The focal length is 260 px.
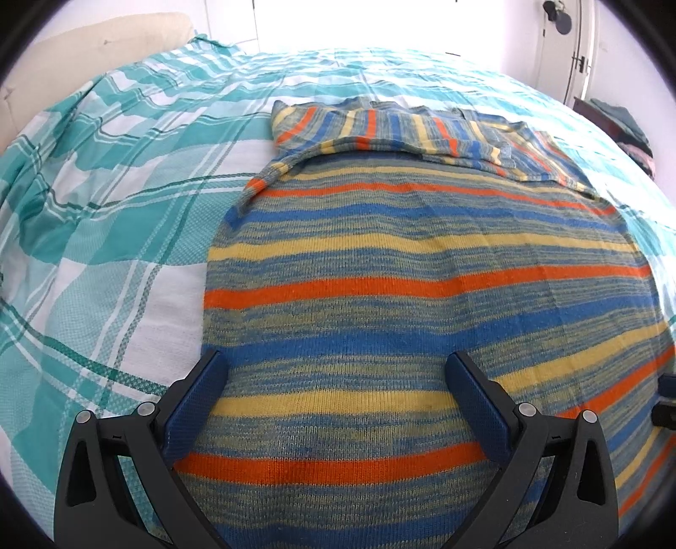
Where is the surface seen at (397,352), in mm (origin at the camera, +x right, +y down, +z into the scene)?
(25, 29, 97)

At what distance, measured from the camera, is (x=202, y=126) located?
0.892 ft

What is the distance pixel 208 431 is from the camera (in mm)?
78

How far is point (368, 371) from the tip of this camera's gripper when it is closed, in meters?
0.040

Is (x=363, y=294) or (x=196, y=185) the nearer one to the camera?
(x=363, y=294)

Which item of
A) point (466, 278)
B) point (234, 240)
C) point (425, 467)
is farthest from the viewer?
point (234, 240)

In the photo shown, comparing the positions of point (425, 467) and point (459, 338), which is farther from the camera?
point (459, 338)

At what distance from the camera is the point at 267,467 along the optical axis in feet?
0.231

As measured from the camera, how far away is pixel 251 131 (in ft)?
0.815

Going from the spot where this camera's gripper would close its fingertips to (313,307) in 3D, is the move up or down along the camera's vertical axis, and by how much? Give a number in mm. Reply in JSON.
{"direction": "up", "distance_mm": 23}

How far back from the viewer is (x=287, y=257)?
127mm

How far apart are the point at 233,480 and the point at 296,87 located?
51.5 centimetres

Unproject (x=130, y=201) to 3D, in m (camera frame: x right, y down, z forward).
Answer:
(-0.199, -0.076, 0.186)

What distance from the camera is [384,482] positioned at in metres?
0.067

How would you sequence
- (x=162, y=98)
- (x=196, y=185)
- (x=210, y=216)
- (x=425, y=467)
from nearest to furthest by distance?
(x=425, y=467) → (x=210, y=216) → (x=196, y=185) → (x=162, y=98)

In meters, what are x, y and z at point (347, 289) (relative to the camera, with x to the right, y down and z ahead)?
(0.006, 0.004, 0.115)

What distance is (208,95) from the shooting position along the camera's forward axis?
1.279 feet

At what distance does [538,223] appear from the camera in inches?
5.47

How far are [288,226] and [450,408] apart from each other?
0.393 ft

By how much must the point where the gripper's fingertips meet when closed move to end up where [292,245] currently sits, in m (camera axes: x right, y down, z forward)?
(-0.022, -0.052, 0.002)

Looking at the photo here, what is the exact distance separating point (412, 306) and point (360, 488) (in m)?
0.077

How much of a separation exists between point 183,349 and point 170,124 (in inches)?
15.32

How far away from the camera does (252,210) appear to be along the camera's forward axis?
0.499ft

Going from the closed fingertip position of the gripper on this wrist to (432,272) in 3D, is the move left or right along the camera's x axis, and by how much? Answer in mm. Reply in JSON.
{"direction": "right", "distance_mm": 48}

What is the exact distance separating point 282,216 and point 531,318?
14.6 centimetres

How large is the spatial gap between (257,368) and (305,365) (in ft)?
0.064

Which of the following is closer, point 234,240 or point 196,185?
point 234,240
